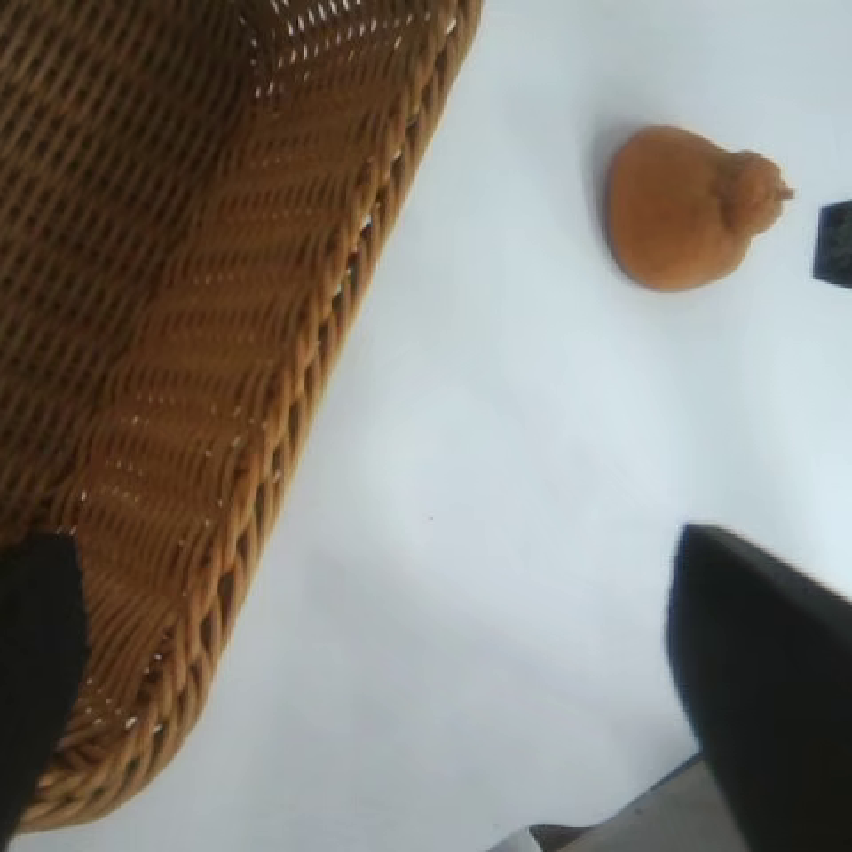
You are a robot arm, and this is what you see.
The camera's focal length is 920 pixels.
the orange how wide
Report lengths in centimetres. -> 7.6
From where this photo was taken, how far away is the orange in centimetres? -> 43.9
